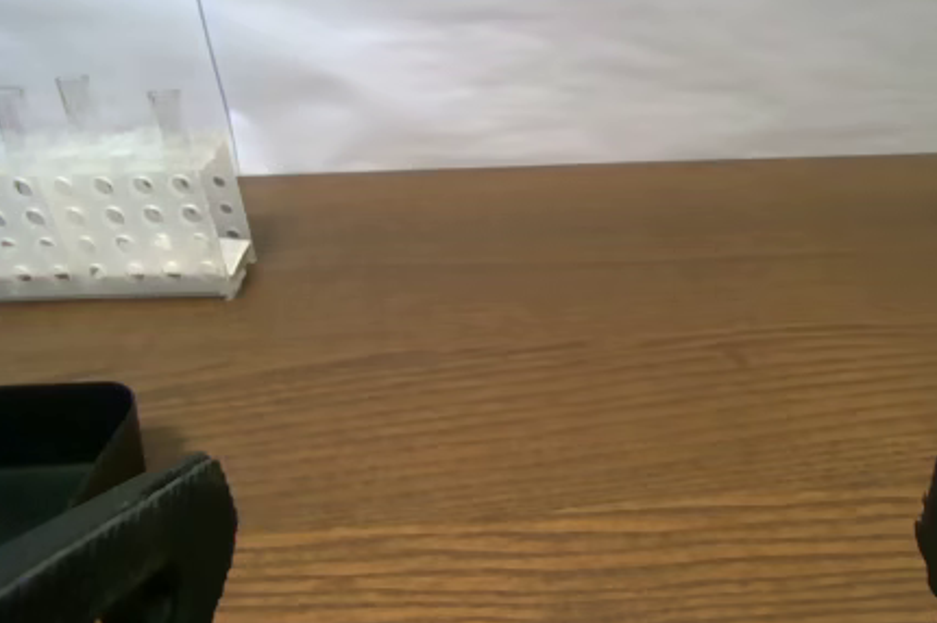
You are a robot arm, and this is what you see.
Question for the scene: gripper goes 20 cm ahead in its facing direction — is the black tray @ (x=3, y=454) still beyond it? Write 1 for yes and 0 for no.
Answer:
0
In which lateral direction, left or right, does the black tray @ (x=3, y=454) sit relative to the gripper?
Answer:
Left.
